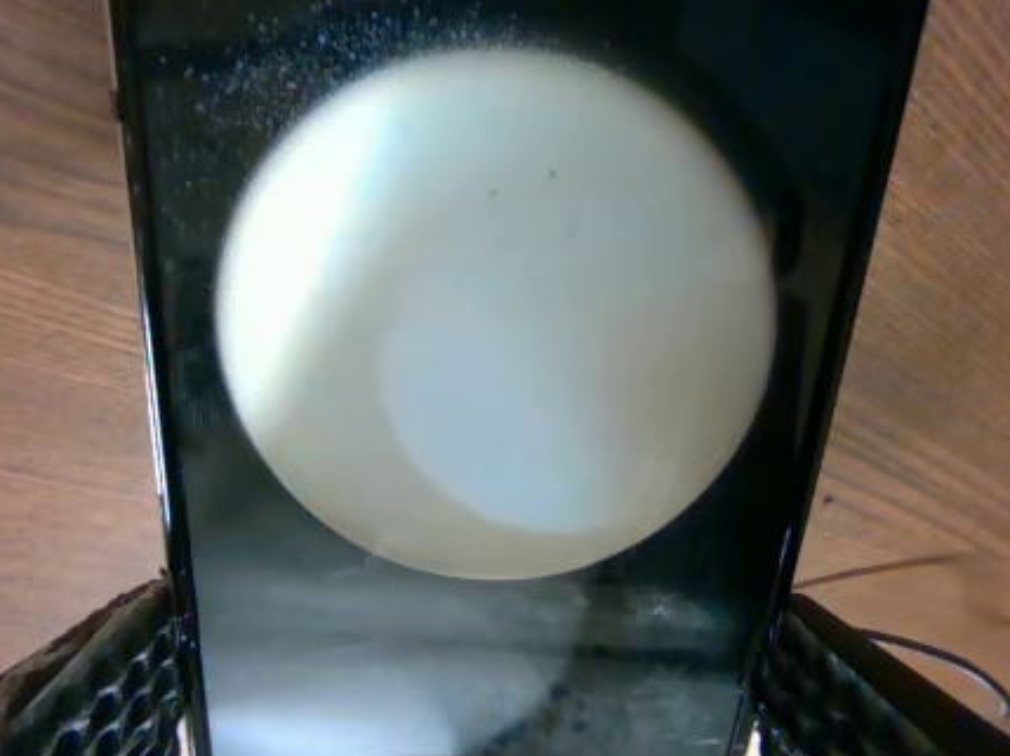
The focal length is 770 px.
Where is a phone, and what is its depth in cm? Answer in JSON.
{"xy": [556, 677], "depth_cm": 9.4}
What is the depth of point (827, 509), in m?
0.257
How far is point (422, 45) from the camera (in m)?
0.067
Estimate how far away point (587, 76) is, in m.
0.068
